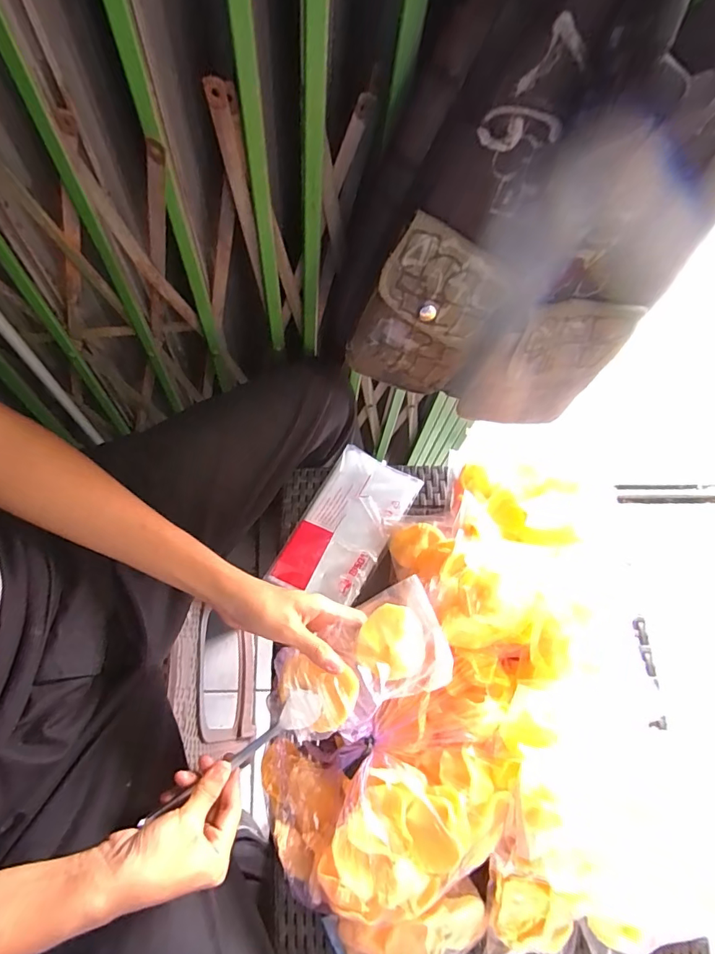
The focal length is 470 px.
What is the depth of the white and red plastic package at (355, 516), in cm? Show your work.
Endpoints: (384, 463), (308, 593)
True size ≈ 18.7 cm
Apparent size = √((384 - 308)² + (593 - 463)²) = 151 px
Distance from the camera = focal length · true size / apparent size = 470 · 18.7 / 151 = 58.2 cm
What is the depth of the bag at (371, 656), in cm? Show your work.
Endpoints: (278, 724), (440, 625)
True size ≈ 16.5 cm
Apparent size = √((440 - 278)² + (724 - 625)²) = 190 px
Distance from the camera = focal length · true size / apparent size = 470 · 16.5 / 190 = 40.8 cm
